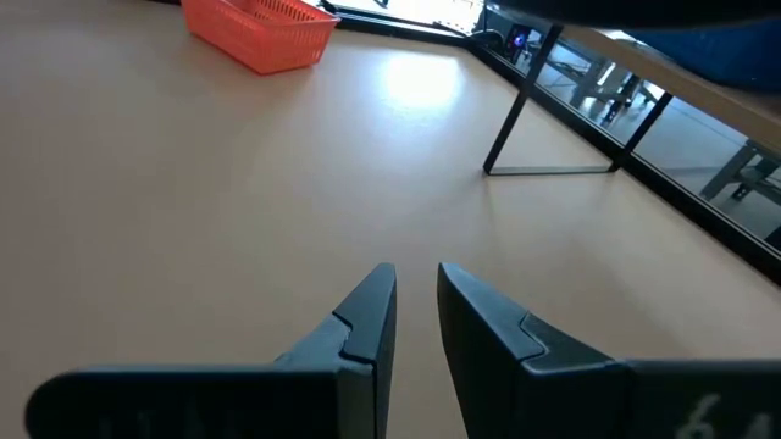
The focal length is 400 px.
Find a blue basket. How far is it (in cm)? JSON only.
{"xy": [727, 54], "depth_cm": 23.7}
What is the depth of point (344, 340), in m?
0.066
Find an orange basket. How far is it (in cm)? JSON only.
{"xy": [272, 32], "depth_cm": 38.3}
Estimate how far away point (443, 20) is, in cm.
75.3
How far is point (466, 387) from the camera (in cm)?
8.6
